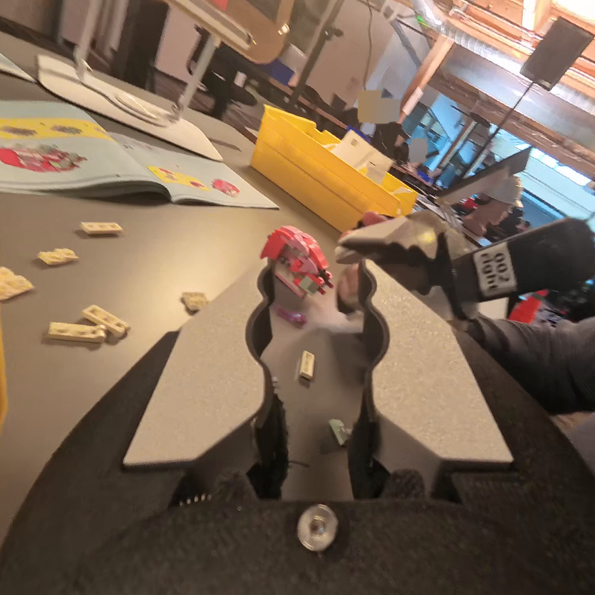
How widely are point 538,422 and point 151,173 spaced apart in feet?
1.26

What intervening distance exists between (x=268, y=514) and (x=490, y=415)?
4.9cm

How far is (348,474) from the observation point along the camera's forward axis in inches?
7.45

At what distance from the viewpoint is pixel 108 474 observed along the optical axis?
0.06 metres

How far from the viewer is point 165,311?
0.720 ft

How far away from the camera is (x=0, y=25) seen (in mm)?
2859

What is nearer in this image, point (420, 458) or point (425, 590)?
point (425, 590)

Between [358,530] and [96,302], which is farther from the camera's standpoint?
[96,302]

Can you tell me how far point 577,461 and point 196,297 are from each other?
221 mm

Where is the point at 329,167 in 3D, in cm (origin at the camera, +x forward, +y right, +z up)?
(54.7, 5.3, 21.0)

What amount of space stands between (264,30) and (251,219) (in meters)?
0.33

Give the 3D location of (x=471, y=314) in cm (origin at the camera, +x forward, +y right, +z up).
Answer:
(25.5, 13.6, -1.3)

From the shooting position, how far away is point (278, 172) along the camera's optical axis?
59.8 cm

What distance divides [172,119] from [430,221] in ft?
1.62

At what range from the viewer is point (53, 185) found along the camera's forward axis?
0.851ft

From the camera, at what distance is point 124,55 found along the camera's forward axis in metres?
2.55

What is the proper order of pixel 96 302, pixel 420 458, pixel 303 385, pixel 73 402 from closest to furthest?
1. pixel 420 458
2. pixel 73 402
3. pixel 96 302
4. pixel 303 385

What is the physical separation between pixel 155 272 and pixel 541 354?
409mm

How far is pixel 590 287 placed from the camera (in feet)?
13.83

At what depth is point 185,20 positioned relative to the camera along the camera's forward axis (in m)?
3.90

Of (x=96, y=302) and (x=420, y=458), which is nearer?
(x=420, y=458)

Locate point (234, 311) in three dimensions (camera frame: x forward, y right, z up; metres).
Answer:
(0.103, -0.018, -0.004)

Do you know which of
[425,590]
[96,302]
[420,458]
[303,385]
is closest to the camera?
[425,590]
